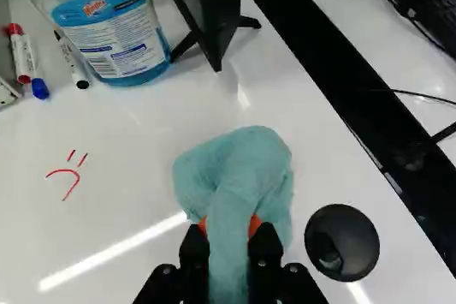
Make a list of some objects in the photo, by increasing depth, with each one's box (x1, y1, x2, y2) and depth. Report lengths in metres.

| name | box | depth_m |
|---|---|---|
| black computer mouse | [305, 205, 380, 282] | 0.247 |
| marker pen | [24, 36, 50, 99] | 0.288 |
| marker pen | [54, 31, 90, 89] | 0.291 |
| marker pen | [8, 23, 32, 84] | 0.296 |

